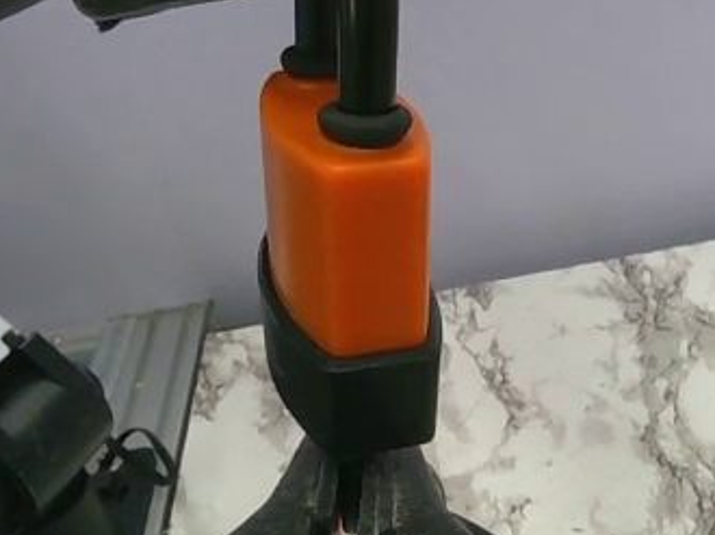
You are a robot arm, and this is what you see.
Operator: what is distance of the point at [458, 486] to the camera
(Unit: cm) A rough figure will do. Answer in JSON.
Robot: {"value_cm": 50}
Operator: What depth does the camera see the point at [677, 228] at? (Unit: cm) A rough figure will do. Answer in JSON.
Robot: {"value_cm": 71}
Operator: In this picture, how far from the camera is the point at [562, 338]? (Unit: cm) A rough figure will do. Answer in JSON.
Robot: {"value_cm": 61}
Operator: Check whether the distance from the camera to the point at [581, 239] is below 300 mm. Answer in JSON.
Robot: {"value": false}
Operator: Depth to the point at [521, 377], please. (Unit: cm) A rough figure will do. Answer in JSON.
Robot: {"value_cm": 58}
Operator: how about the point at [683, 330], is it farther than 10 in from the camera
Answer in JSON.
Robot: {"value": true}
